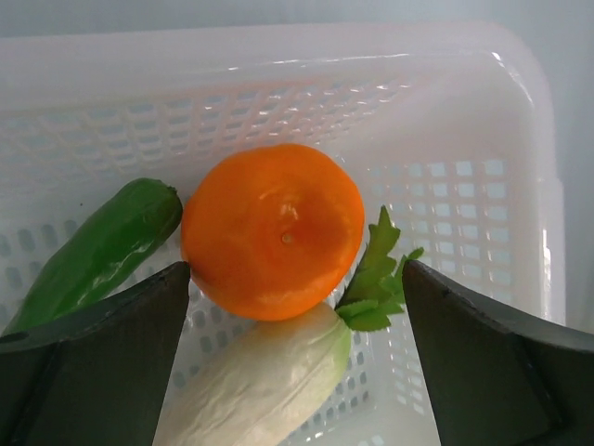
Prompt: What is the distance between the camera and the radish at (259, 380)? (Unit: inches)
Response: Roughly 6.4 inches from the viewpoint.

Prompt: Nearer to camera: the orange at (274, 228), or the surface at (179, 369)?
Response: Should be the orange at (274, 228).

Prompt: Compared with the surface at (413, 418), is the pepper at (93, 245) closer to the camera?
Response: Yes

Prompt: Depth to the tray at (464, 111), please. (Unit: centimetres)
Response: Looks like 14.5 centimetres.

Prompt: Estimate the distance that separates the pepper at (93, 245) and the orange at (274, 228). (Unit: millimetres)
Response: It comes to 70 millimetres.

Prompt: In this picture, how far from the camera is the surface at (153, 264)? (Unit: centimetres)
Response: The depth is 17.8 centimetres.

